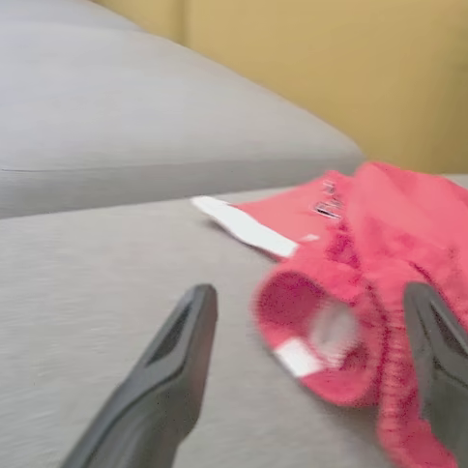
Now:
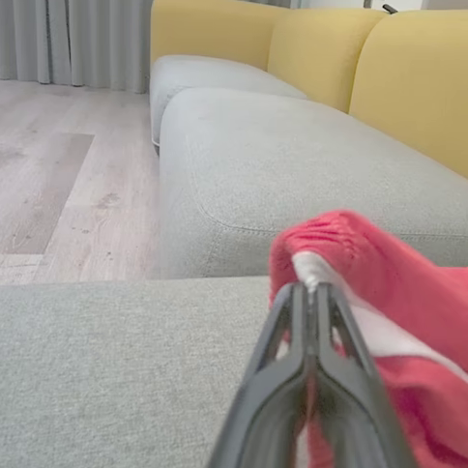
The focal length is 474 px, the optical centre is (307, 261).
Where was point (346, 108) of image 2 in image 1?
[182, 39]
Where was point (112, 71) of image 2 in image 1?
out of view
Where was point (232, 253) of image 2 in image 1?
[12, 201]
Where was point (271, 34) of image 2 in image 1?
out of view
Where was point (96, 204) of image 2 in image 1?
out of view
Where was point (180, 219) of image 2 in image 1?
out of view
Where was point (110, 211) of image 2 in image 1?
out of view
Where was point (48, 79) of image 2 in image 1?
out of view
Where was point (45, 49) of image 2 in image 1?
out of view
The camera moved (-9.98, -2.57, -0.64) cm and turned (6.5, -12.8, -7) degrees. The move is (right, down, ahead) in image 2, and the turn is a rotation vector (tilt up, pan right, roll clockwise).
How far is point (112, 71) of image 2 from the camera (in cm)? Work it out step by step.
In image 1: out of view, so can't triangulate
Depth ≈ 321.4 cm
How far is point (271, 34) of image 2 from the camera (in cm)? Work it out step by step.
In image 1: out of view, so can't triangulate
Depth ≈ 258.0 cm
